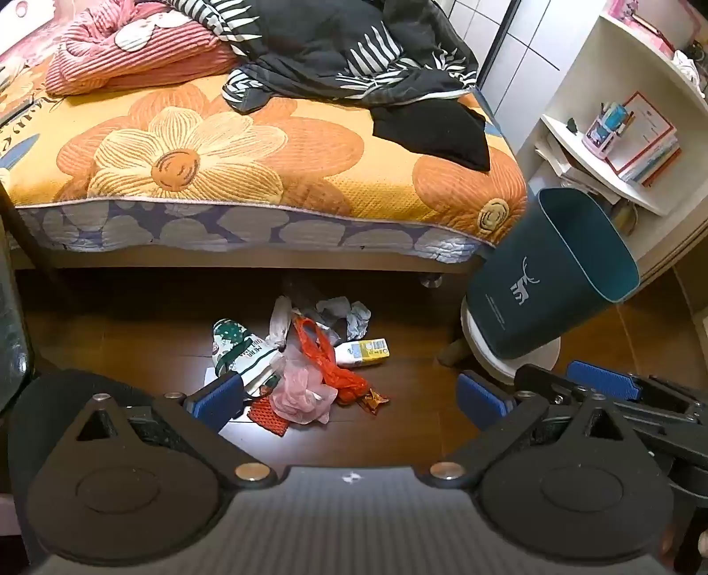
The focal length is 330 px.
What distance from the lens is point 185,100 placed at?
19.34 inches

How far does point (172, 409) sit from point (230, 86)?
2.068 feet

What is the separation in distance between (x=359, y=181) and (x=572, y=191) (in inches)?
16.24

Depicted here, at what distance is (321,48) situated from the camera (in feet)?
1.734

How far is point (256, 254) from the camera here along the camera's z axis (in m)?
0.578

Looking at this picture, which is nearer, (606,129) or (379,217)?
(379,217)

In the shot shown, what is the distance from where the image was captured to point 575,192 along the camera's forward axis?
516mm

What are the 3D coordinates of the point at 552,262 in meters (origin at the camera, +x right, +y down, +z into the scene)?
(0.303, -0.052, 0.437)

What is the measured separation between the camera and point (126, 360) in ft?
2.087

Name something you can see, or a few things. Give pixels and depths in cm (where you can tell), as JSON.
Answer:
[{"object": "green-and-white wrapper", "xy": [241, 350], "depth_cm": 65.2}, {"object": "pink bag", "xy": [301, 394], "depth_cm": 58.6}, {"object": "white round stool", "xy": [534, 357]}, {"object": "dark wooden floor", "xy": [421, 425], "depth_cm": 70.7}, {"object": "small yellow-and-white carton", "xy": [363, 352], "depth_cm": 71.8}, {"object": "bed", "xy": [266, 164], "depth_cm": 45.3}]

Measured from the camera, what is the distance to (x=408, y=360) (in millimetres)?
782

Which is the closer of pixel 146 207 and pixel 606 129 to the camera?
pixel 146 207

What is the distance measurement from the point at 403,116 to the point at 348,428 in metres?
0.641

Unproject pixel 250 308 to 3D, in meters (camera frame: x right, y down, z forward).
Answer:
(-0.240, 0.027, 0.762)

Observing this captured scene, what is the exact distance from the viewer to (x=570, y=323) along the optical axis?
1.515 feet

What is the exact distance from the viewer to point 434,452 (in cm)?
68.1

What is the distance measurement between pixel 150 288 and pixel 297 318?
0.392 metres

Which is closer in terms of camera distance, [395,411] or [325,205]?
[325,205]
